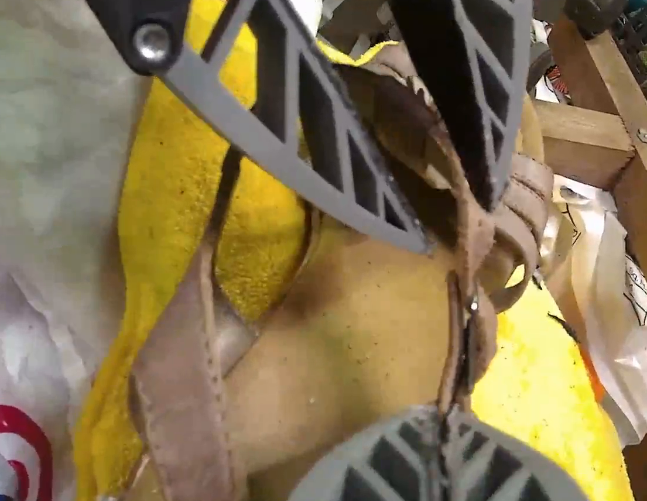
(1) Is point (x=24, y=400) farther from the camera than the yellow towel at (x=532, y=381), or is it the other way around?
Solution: the yellow towel at (x=532, y=381)
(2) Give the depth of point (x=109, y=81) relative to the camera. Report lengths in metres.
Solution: approx. 0.19 m
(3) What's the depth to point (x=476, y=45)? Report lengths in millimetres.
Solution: approx. 126 mm
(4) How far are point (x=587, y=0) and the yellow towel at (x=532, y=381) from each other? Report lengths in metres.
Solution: approx. 0.31 m
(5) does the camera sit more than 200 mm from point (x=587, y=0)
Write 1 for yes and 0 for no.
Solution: 1
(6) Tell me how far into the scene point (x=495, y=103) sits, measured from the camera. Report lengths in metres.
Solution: approx. 0.13 m
